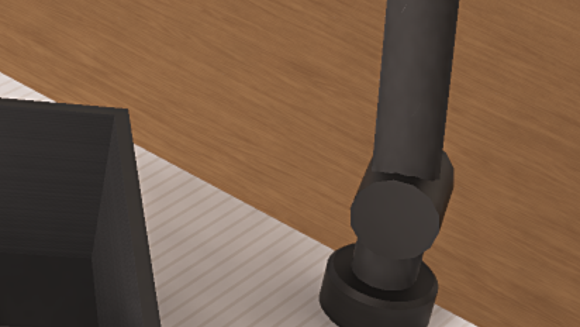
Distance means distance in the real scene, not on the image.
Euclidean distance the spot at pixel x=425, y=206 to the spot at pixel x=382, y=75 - 9 centimeters.
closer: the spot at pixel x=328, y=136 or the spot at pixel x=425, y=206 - The spot at pixel x=425, y=206.
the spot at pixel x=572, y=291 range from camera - 272 centimeters.
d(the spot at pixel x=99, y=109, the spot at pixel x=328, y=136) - 177 centimeters.
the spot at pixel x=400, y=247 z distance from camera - 122 centimeters.
